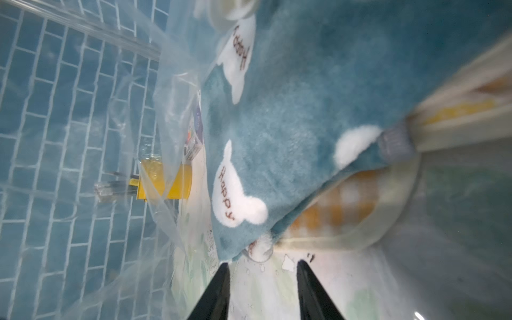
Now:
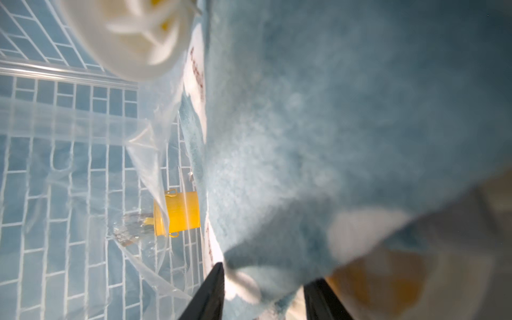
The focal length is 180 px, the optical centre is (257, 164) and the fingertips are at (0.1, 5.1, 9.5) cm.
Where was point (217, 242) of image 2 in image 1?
[237, 176]
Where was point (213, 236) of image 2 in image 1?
[233, 173]
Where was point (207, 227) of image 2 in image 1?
[221, 171]
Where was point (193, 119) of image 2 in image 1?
[219, 85]
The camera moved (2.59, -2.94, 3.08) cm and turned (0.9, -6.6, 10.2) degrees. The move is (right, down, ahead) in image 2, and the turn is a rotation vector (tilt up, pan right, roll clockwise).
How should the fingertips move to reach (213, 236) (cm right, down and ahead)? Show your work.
Same point in image 1: (233, 173)
Lens distortion: small
With the camera's turn undone = (233, 173) rotated by (-0.9, 6.6, -10.2) degrees = (256, 178)
Shift in y = 178 - 236 = -58 px
Pixels from centre = 178 - 164 = 14 px
Depth = (focal length * move down - pixels from centre * move ahead) / shift = (180 * (-2.94) - 14 * 3.08) / (-58) = (-529.2 - 43.12) / (-58) = -572.32 / (-58) = 9.9 cm
Right of the camera: about -2.4 cm
Down from the camera: about 3.7 cm
From the fingertips = (right, down, depth) - fingertips = (-2.4, 3.7, 9.9) - (0.1, 5.1, 9.5) = (-2.5, -1.4, 0.4) cm
Would closing now pinch that exact spot? maybe
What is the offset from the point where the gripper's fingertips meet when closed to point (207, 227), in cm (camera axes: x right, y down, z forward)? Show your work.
Same point in image 1: (221, 171)
Lens distortion: small, but non-square pixels can throw off triangulation
Depth: about 12.1 cm
Right of the camera: about -3.4 cm
Down from the camera: about 3.9 cm
From the fingertips = (right, down, depth) - fingertips = (-3.4, 3.9, 12.1) - (0.1, 5.1, 9.5) = (-3.5, -1.2, 2.6) cm
Would closing now pinch that exact spot? no
